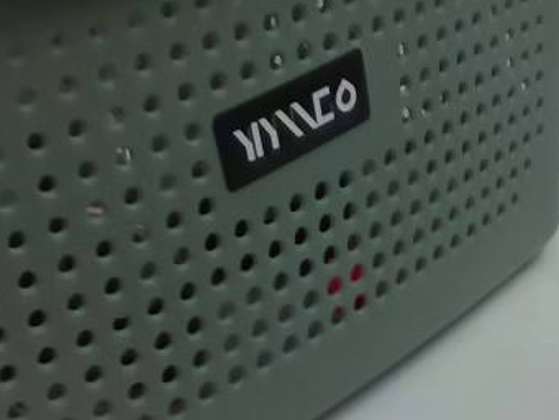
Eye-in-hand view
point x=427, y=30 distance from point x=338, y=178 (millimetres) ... 56
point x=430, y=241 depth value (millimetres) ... 331
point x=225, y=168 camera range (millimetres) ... 261
